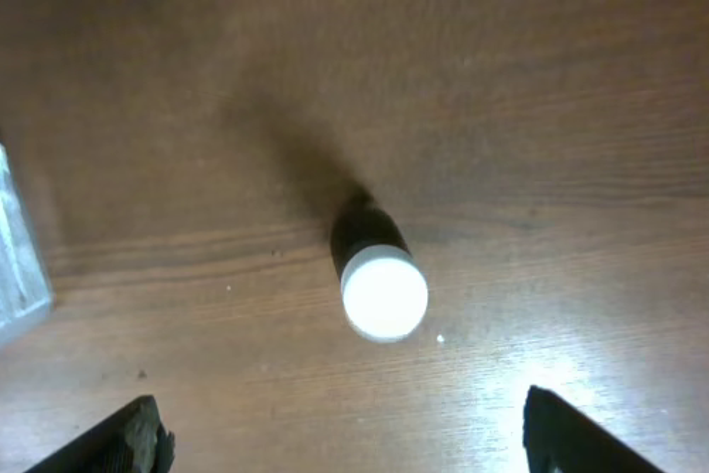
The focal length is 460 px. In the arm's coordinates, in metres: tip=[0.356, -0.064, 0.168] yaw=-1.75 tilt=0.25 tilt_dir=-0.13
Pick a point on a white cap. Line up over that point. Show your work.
White cap: at (382, 282)
Spot straight below the gripper: (329, 257)
Gap right in the picture ≈ 0.019 m
Gap up in the picture ≈ 0.014 m (as if seen from straight overhead; perspective puts the point's pixel below the landing spot)
Picture right, in the arm's axes = (cos(yaw), sin(yaw)) = (cos(-1.75), sin(-1.75)) = (-0.178, -0.984)
Picture up, in the arm's axes = (-sin(yaw), cos(yaw)) = (0.984, -0.178)
Move = gap right × picture right + gap up × picture up = 0.019 × (-0.178, -0.984) + 0.014 × (0.984, -0.178) = (0.010, -0.021) m
Goal = tip + move = (0.356, -0.064) + (0.010, -0.021) = (0.366, -0.085) m
Length of the move = √(0.010² + (-0.021)²) = 0.023 m
Lined up to begin with (within 0.02 m)? 0.023 ≥ 0.02, so no
